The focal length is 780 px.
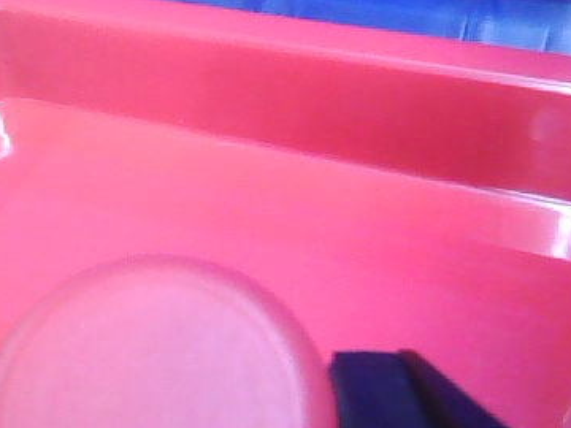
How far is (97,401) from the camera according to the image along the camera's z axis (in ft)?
0.255

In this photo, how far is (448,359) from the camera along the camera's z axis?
17.6cm

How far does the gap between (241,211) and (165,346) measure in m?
0.124

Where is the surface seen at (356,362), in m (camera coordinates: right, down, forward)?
(0.009, 0.020, 0.108)

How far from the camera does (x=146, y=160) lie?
21.7 centimetres

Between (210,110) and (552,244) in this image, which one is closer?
(552,244)

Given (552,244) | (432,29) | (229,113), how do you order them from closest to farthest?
1. (552,244)
2. (229,113)
3. (432,29)

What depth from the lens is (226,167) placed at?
21.5 cm

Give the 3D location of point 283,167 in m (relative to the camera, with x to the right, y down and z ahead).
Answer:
(-0.001, -0.013, 0.215)

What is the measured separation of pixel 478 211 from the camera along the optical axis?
0.669 feet

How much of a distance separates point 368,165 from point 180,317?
0.136 metres

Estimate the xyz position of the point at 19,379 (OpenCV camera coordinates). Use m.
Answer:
(-0.027, 0.017, 0.078)

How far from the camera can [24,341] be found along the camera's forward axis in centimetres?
8.2

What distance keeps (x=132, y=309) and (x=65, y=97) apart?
16.0 cm

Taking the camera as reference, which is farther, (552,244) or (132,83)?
(132,83)

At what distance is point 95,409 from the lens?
7.7 centimetres

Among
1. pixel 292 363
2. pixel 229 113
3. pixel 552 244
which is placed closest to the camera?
pixel 292 363

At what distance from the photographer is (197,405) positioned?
0.257 ft

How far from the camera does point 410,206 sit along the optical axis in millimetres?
205

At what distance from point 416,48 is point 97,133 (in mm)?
92

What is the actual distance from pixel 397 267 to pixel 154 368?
0.392 ft

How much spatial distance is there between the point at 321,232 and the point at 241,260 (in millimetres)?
22

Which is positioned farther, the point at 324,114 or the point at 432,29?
the point at 432,29
